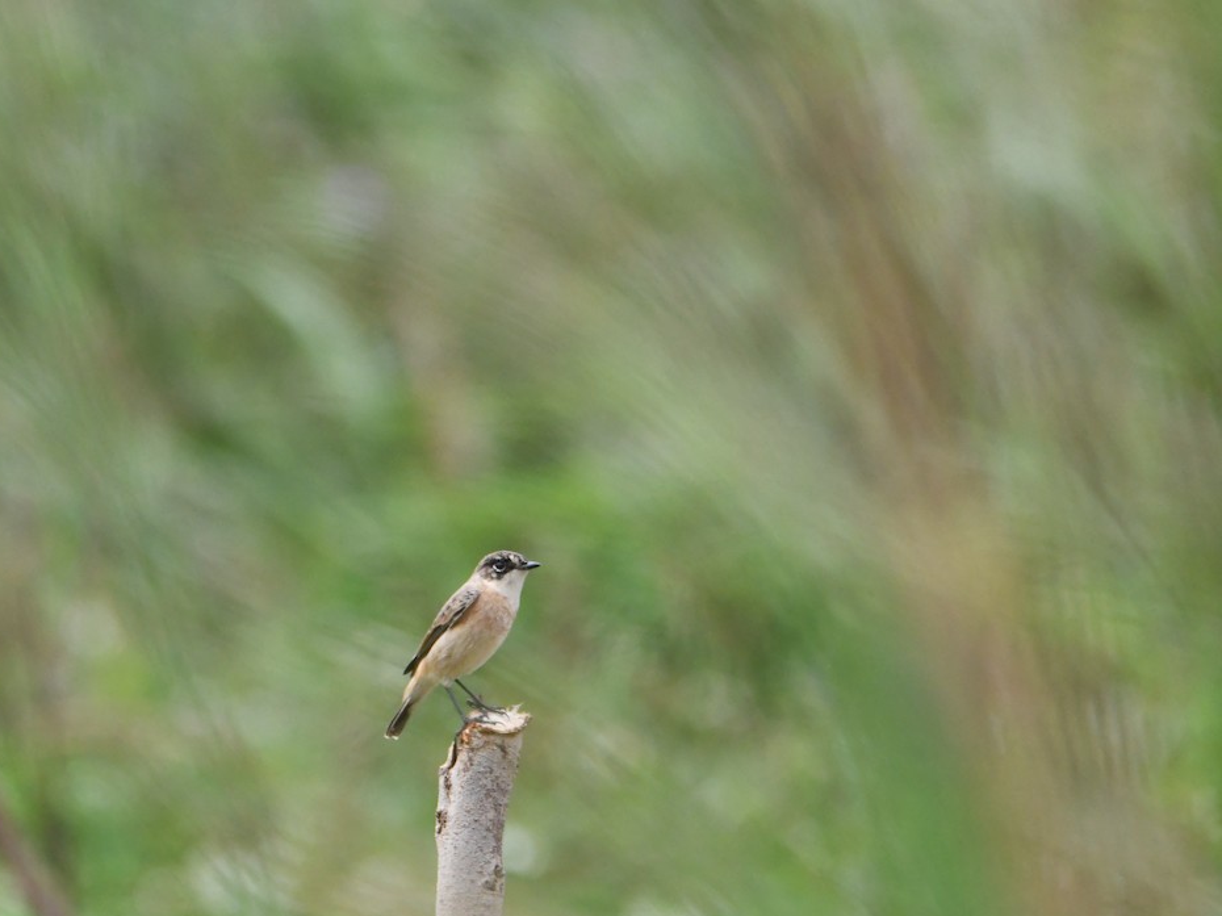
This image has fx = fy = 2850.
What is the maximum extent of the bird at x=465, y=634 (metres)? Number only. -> 0.12
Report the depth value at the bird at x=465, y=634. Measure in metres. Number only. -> 1.51
